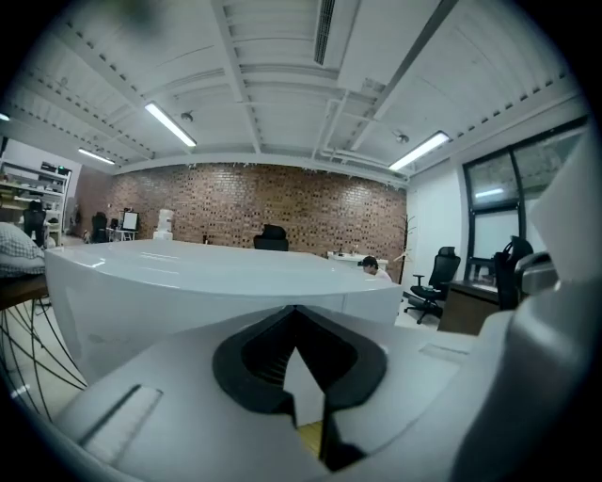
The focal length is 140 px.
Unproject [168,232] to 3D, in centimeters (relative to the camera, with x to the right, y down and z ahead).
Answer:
(-262.0, -14.0, 228.8)

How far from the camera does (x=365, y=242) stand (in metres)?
2.83

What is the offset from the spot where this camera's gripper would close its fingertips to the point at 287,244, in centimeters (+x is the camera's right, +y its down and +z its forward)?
(-15.2, 0.4, 171.8)

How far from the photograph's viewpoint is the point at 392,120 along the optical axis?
5.075 feet

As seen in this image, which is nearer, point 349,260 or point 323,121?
point 323,121

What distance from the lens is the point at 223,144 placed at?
255.7 centimetres

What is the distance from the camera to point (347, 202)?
2.80 m

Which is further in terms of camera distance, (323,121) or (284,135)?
(284,135)

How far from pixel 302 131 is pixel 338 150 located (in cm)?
72.5

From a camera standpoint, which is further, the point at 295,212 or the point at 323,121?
the point at 295,212

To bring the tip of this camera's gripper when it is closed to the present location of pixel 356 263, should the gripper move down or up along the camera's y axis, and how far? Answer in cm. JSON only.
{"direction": "down", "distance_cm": 37.1}

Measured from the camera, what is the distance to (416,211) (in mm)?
2572

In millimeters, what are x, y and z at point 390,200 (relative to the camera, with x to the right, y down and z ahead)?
(2126, -919, 2875)

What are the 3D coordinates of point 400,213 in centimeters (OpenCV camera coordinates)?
(239.0, -62.7, 289.5)

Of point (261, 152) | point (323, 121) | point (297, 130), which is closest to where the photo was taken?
point (323, 121)

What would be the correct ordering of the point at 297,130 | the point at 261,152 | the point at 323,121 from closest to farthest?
1. the point at 323,121
2. the point at 297,130
3. the point at 261,152

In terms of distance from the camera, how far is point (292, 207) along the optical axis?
271.4 centimetres

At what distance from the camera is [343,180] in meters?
2.79

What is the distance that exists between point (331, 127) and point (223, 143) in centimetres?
230.6

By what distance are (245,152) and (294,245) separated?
2197 millimetres

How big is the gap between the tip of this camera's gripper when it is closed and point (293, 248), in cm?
261.3

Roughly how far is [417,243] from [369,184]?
163.4 centimetres

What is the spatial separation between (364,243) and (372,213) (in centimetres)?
68.7

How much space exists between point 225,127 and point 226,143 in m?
0.52

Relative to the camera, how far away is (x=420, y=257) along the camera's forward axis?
2.36 m

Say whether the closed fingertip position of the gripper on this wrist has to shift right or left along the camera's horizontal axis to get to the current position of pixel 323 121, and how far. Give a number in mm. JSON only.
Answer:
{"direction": "right", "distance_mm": 318}

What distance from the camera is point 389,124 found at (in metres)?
1.63
